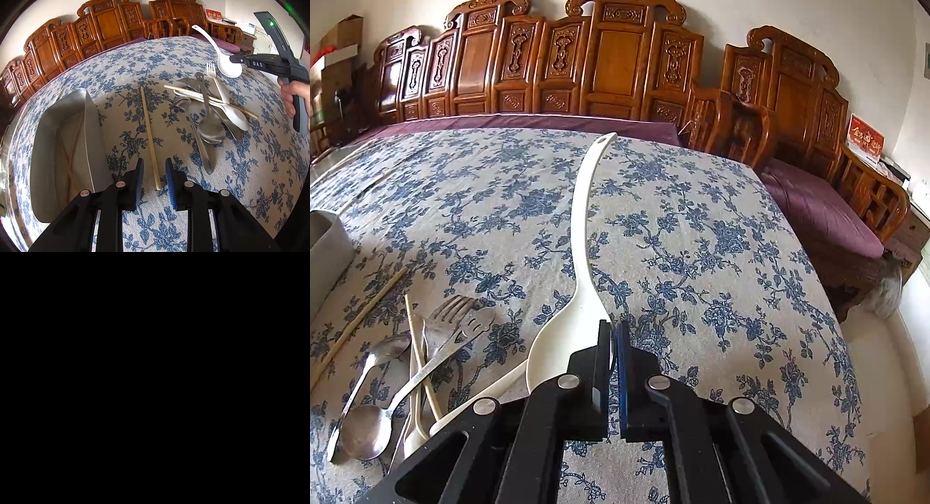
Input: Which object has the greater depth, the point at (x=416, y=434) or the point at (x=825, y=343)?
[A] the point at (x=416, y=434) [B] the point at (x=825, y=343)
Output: B
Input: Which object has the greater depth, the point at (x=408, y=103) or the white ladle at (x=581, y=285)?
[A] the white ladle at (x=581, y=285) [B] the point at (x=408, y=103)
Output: B
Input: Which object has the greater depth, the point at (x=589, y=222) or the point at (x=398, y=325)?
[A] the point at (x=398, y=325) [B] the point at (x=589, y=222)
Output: B
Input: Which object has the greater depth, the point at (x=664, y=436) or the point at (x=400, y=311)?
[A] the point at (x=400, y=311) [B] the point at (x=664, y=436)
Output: A
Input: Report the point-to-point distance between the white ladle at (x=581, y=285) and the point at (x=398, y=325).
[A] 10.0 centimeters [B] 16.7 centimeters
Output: B
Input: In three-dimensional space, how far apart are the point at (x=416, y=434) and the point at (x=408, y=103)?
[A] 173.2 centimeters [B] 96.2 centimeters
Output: A
